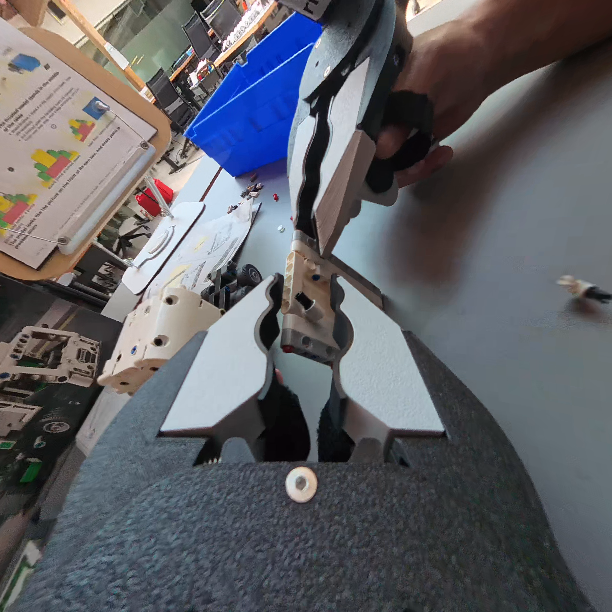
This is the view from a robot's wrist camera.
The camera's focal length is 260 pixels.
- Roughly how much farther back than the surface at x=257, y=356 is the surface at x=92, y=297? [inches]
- Approximately 42.9 inches.
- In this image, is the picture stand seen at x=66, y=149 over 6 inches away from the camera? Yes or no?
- Yes.
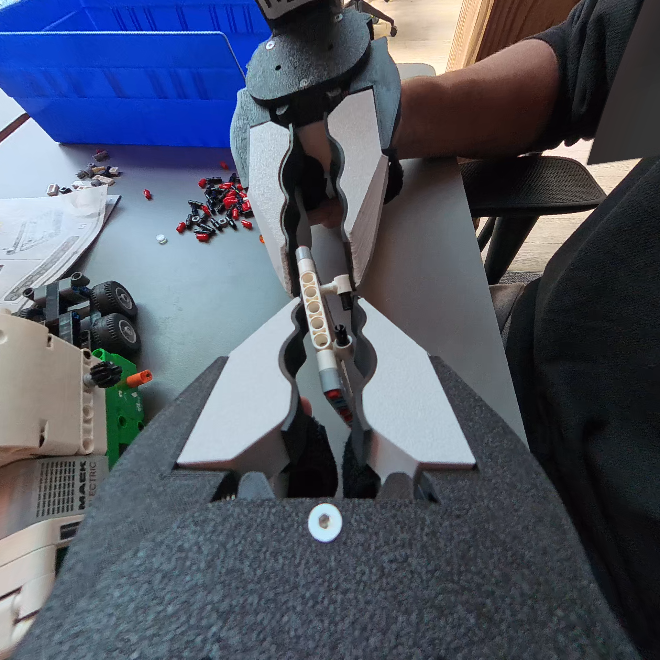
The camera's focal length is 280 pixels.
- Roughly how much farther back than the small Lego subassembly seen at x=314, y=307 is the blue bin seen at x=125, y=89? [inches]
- Approximately 6.7 inches.
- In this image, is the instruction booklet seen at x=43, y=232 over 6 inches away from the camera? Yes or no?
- Yes.
